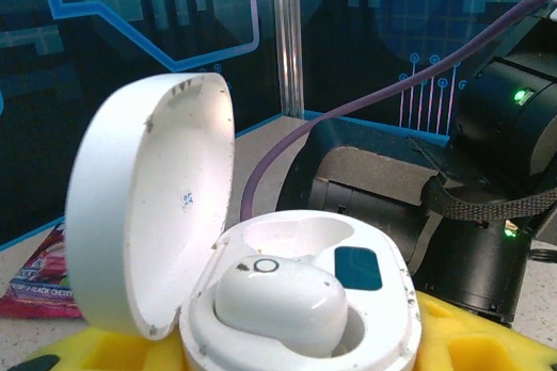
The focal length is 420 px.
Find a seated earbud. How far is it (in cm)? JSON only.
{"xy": [288, 301], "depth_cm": 5.9}
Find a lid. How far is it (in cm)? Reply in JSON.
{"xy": [148, 196], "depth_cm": 6.2}
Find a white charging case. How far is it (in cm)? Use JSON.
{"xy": [148, 251], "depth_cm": 6.2}
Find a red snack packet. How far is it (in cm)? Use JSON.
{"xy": [38, 292], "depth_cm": 38.3}
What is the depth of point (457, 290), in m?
0.19
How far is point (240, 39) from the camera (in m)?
0.79
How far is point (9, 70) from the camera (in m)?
0.50
